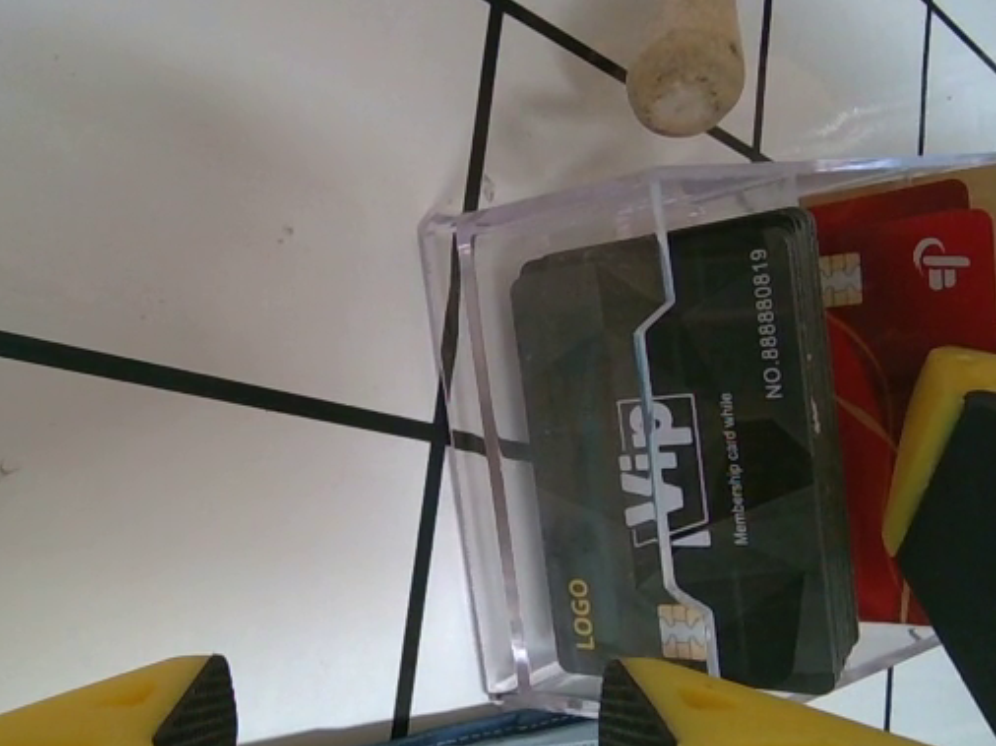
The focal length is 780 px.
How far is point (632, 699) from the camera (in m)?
0.082
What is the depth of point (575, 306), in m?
0.158
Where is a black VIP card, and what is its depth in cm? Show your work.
Pixel: (735, 443)
Edges: (537, 482), (836, 446)
Apparent size = √((836 - 537)² + (482 - 446)²) = 301 px
True size ≈ 5.7 cm
Depth = focal length · true size / apparent size = 780 · 5.7 / 301 = 14.8 cm
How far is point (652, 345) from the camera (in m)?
0.146
